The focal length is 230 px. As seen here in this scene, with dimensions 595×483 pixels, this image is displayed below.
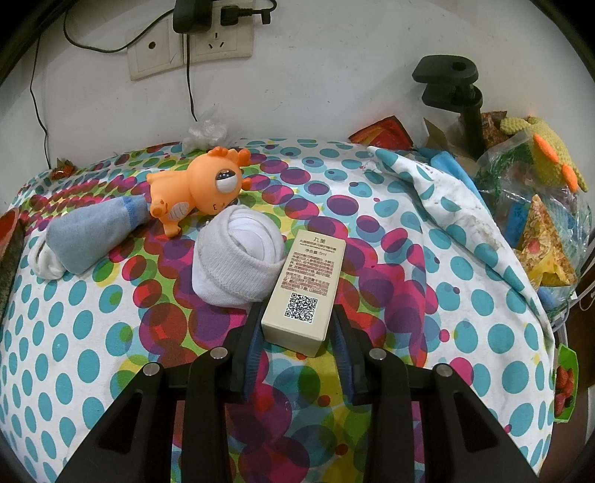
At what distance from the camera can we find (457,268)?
0.508 ft

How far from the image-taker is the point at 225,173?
0.472ft

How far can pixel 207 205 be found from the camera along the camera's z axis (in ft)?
0.50

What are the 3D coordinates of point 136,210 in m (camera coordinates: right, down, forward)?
(-0.129, -0.034, 0.150)

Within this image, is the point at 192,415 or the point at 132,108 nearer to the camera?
the point at 192,415

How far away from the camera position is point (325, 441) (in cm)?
8.3

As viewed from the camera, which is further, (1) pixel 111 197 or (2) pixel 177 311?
(1) pixel 111 197

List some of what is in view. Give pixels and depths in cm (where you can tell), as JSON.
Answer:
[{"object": "rolled white sock", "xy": [234, 257], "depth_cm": 10.4}, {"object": "blue-and-white sock", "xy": [86, 237]}, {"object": "cream box", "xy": [303, 289], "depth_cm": 10.8}, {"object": "black clamp", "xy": [457, 93], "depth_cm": 16.8}, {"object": "dotted cloth", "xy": [112, 334], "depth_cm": 10.7}, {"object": "knitted yellow toy", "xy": [542, 156]}]

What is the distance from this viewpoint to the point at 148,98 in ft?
0.68

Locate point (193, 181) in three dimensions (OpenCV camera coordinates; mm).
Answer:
(-71, -49, 142)

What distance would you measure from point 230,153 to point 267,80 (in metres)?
0.15

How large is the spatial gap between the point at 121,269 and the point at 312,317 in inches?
5.86

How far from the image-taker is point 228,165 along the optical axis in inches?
5.81

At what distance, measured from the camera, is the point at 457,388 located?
0.172ft

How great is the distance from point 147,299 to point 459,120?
0.43 meters

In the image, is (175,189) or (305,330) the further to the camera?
(175,189)

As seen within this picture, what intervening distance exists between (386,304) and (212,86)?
0.30m

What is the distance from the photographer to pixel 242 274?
0.352 ft
